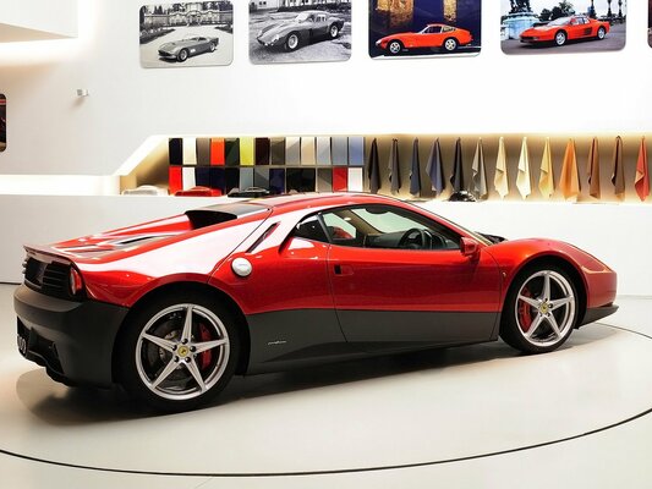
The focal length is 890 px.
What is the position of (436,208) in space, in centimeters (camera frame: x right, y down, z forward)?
(117, -38, 945)

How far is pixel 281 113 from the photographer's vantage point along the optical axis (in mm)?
10043

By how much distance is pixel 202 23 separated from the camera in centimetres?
1028

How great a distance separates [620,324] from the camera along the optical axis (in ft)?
23.9

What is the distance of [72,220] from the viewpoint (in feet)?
33.8

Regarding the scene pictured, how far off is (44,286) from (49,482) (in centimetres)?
144

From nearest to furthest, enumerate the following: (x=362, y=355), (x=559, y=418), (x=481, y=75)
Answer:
(x=559, y=418)
(x=362, y=355)
(x=481, y=75)

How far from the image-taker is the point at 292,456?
3.92 m

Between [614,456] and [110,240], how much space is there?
3.04m

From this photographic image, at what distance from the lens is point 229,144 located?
34.3ft

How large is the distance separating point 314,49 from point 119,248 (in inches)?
219

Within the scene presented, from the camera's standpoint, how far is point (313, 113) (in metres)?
9.94

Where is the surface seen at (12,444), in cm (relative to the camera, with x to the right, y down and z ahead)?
(-146, 93, 412)

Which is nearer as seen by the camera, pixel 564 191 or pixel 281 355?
pixel 281 355

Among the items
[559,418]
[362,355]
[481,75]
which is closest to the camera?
[559,418]

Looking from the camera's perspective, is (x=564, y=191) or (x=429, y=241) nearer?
(x=429, y=241)

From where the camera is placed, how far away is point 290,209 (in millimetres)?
5209

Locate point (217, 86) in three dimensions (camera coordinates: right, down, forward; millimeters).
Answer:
(-1256, -1828, 10247)

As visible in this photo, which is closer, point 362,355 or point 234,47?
point 362,355

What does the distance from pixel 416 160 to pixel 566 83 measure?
1.80 metres

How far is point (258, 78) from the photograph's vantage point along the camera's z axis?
10.1 meters

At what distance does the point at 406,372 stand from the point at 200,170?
579cm

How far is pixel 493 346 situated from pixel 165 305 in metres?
2.63
